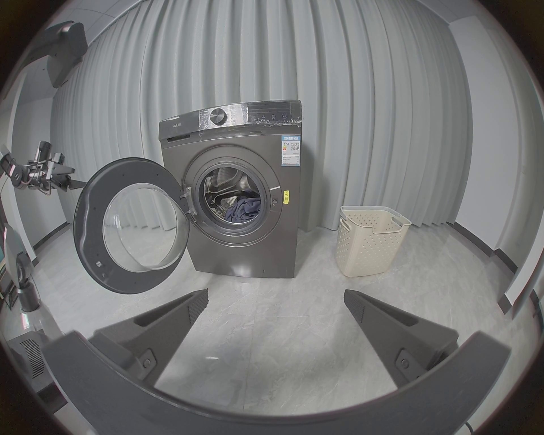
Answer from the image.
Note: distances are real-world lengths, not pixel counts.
| est. distance the spot at pixel column 341, row 91 to the spot at pixel column 383, row 212 | 0.875 m. |
| range to the spot at pixel column 396, row 126 | 0.828 m. |
| front-most of the spot at pixel column 251, row 233, the spot at pixel column 383, row 212 | The spot at pixel column 251, row 233. |
| the spot at pixel column 373, row 254 depth (from camera) | 0.676 m. |
| the spot at pixel column 341, row 91 depth | 0.764 m. |
| camera depth of the spot at pixel column 352, row 189 | 1.079 m. |
